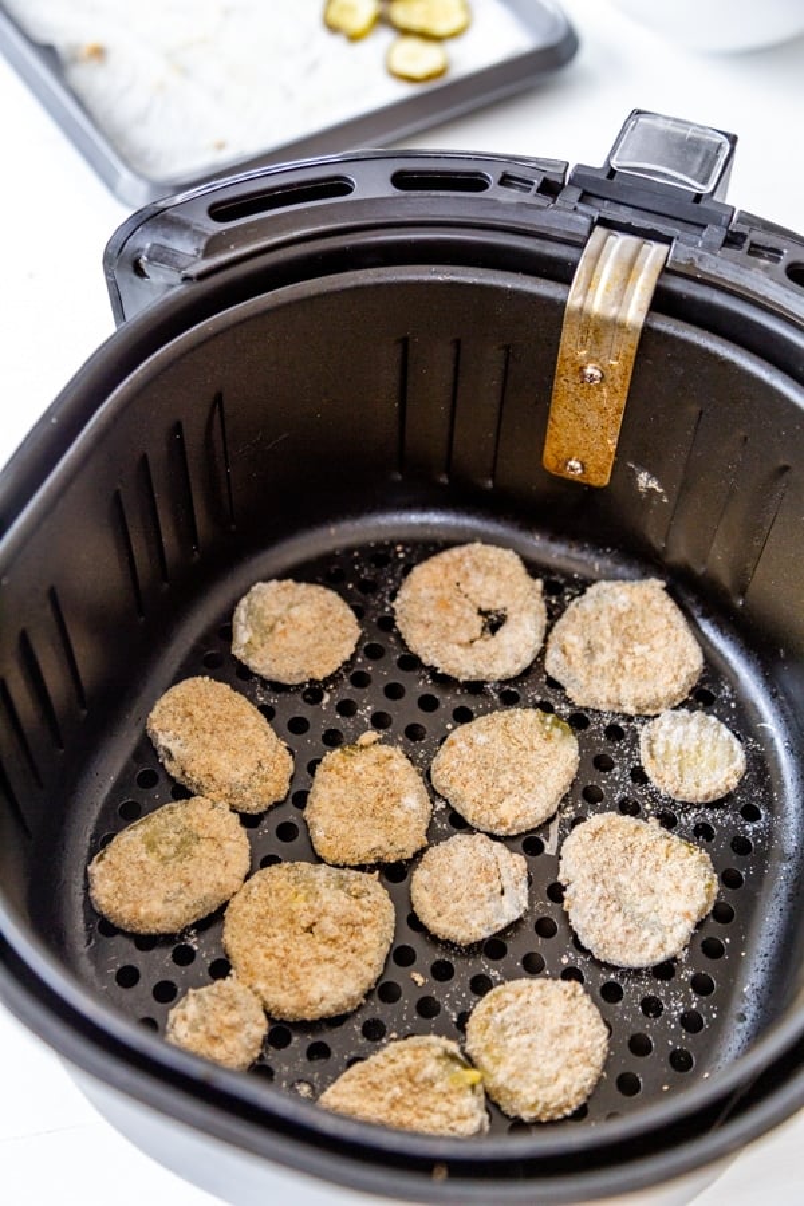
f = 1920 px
**Question:** distance from camera to the ventilation slot on basket rim at 280,198 in millimeters? Number only.
**Answer:** 560

**Question:** How far away from the viewer does the perforated basket bottom sit in millimeters? Number only.
**Answer:** 548

**Question:** So how far away from us is the spot at 164,793 in this picture in millimeters? Number only.
**Answer:** 569

